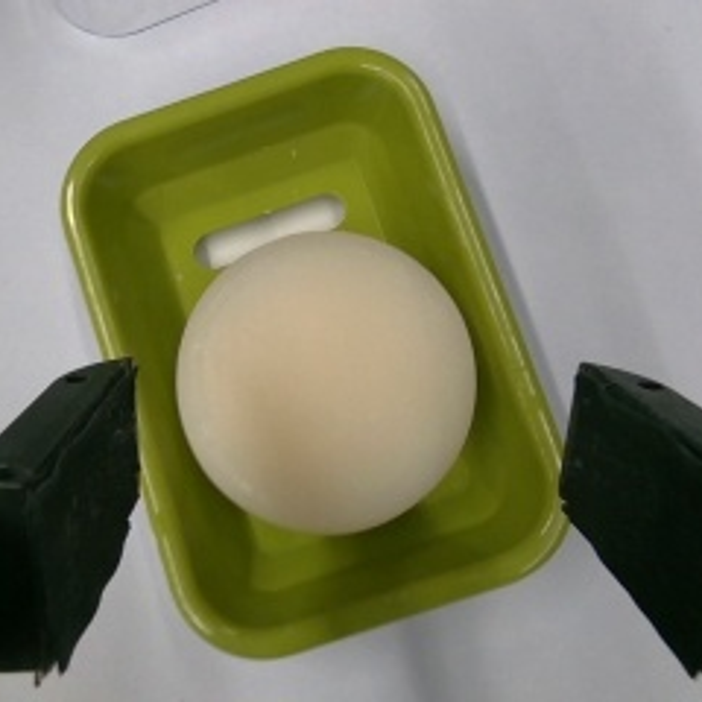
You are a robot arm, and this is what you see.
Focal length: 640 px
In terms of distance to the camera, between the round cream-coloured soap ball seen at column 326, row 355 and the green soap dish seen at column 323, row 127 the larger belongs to the green soap dish.
